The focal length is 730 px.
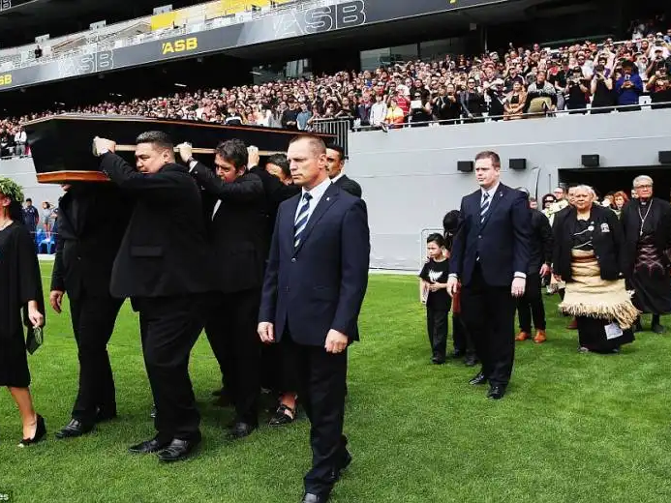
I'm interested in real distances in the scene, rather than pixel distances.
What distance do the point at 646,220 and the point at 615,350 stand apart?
6.16 feet

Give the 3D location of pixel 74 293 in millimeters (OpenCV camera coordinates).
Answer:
(-1841, 297, 5075)

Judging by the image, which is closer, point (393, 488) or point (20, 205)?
point (393, 488)

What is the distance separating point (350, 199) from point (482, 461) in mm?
1817

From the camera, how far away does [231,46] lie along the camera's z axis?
94.5 feet

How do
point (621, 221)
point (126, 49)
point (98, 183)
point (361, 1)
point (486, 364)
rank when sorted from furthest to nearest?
1. point (126, 49)
2. point (361, 1)
3. point (621, 221)
4. point (486, 364)
5. point (98, 183)

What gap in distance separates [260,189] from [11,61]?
37286 millimetres

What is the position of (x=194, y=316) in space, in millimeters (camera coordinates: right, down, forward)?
(-903, 417, 4616)

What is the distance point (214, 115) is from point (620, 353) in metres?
18.9

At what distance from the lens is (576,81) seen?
52.3 feet

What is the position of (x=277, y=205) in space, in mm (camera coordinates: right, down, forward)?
(-442, -350, 5512)

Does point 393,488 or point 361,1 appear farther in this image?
point 361,1

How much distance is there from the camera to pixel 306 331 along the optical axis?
12.6ft

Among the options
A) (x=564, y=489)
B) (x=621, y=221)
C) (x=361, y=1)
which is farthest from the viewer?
(x=361, y=1)

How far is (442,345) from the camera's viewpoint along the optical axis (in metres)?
7.22

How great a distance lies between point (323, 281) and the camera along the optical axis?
3873 mm

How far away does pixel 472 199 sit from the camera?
20.4 ft

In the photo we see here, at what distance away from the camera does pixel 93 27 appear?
38.3 metres

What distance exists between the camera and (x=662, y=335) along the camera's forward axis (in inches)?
330

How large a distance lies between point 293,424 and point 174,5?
35.8 meters

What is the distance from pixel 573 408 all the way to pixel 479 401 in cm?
70

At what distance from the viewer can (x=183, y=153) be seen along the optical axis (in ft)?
15.6

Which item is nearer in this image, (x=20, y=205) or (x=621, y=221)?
(x=20, y=205)
